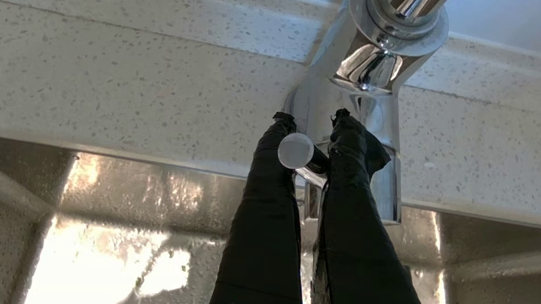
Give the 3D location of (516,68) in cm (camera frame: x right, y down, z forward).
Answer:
(16.2, -5.5, 24.2)

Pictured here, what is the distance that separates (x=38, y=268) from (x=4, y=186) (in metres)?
0.12

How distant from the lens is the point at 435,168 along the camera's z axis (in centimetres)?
24.9

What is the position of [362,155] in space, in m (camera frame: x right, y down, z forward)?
(0.029, 0.001, 0.114)

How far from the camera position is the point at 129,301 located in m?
0.38

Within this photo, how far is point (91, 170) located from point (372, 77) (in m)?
0.20

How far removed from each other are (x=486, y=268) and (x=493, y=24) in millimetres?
268

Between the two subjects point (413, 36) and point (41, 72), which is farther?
point (41, 72)

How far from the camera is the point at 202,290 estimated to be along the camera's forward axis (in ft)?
1.29

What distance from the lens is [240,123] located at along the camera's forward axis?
236mm

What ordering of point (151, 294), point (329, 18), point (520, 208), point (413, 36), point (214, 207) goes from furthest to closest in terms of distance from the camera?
point (151, 294), point (214, 207), point (520, 208), point (329, 18), point (413, 36)

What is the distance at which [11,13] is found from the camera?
0.23 metres

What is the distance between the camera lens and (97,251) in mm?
386

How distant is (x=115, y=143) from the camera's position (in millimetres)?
221

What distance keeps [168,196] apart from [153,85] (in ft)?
0.31

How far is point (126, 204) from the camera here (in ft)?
1.08

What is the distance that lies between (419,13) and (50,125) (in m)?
0.21

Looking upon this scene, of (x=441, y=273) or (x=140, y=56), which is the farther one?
(x=441, y=273)

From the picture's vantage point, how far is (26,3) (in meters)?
0.23

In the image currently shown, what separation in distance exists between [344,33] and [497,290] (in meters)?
0.35

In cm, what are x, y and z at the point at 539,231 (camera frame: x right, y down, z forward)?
(19.5, 5.8, 26.7)

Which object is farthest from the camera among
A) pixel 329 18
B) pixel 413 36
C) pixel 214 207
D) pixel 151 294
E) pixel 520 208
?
pixel 151 294

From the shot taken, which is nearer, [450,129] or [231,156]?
[231,156]
